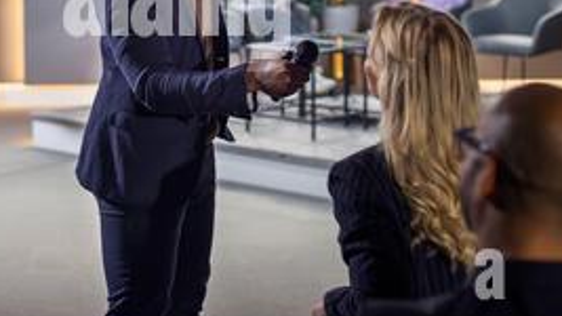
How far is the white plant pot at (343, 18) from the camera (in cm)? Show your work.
Opposite edges: (322, 19), (359, 19)
Actual span: about 28.7 cm
Span in pixels = 359 - 322 = 37 px
Focal length: about 1120 px
Distance = focal length * actual span / span in pixels = 1120 * 28.7 / 37 = 868.8 cm
